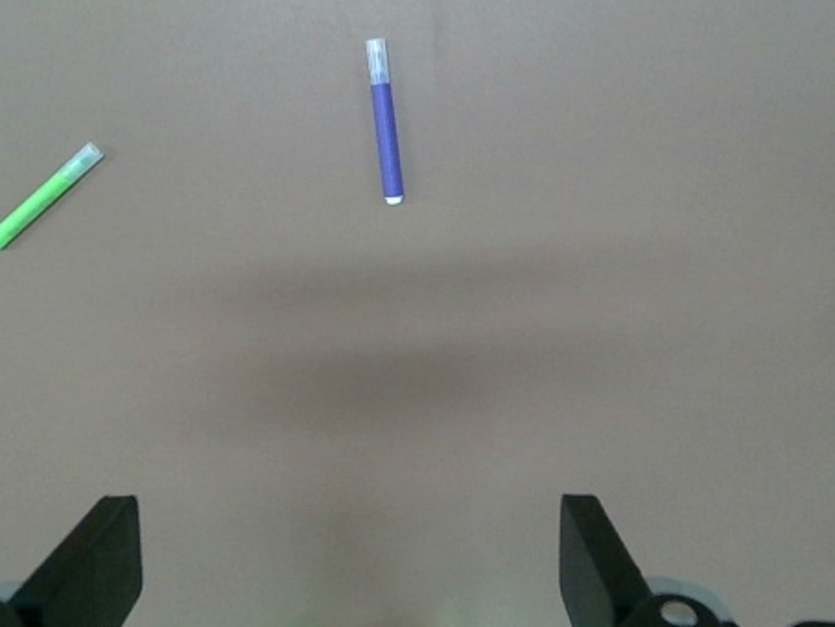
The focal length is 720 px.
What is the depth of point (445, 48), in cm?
56.6
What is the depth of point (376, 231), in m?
0.60
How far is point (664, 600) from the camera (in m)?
0.11
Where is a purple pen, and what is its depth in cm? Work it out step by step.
Position in the image: (376, 48)
Endpoints: (375, 39), (394, 204)
Size in the image = √((394 - 375)² + (204 - 39)²) = 166 px
True size ≈ 13.2 cm
Distance = focal length × true size / size in the image = 720 × 13.2 / 166 = 57.3 cm
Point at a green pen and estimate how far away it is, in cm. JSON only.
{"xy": [89, 155], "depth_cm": 59.1}
